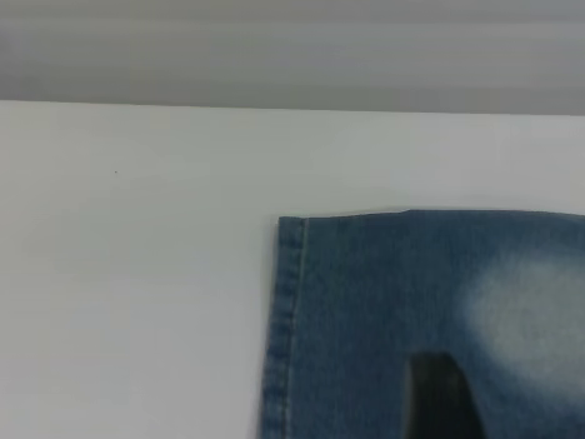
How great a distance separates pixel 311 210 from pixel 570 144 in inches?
8.02

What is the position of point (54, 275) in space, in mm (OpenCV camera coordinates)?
(-146, 35, 472)

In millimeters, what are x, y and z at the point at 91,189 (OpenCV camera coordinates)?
(-131, -20, 505)

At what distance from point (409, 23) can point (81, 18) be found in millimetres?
231

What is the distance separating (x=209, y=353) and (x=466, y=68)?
0.310 meters

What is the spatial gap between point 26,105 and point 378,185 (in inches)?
9.76

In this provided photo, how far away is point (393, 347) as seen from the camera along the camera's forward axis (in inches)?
18.07

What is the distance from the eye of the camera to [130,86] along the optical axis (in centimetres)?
60.1

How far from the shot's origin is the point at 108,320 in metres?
0.461

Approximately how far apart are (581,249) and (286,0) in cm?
26.1

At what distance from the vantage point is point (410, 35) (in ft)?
1.870

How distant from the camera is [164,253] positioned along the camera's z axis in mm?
487

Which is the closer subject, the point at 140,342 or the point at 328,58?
the point at 140,342

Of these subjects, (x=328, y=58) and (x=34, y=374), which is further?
(x=328, y=58)

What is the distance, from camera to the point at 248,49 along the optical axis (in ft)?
1.882

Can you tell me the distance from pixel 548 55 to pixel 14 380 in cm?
44.7

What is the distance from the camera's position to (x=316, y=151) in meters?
0.539

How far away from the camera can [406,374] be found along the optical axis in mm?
449

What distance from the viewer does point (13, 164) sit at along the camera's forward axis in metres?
0.508

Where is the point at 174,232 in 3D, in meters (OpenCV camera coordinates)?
(-0.076, 0.008, 0.495)
